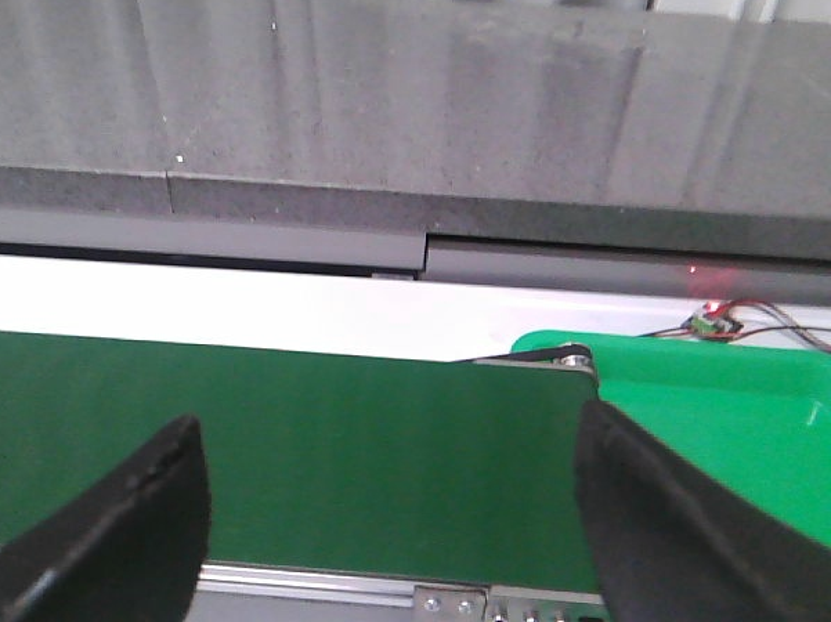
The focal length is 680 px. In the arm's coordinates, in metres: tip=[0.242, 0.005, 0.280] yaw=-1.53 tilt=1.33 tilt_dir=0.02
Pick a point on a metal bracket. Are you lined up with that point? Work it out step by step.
Metal bracket: pixel (433, 597)
Going straight down, the gripper lands: below the picture
Offset right in the picture ≈ 0.031 m
Offset up in the picture ≈ 0.099 m
Picture right, in the arm's axes = (cos(yaw), sin(yaw)) = (cos(-1.53), sin(-1.53)) = (0.041, -0.999)
Picture up, in the arm's axes = (-sin(yaw), cos(yaw)) = (0.999, 0.041)
Move = offset right × picture right + offset up × picture up = 0.031 × (0.041, -0.999) + 0.099 × (0.999, 0.041) = (0.100, -0.027) m
New position = tip + move = (0.242, 0.005) + (0.100, -0.027) = (0.342, -0.022) m
Length of the move = √(0.100² + (-0.027)²) = 0.104 m
Lined up (within 0.02 m)? 0.104 ≥ 0.02, so no
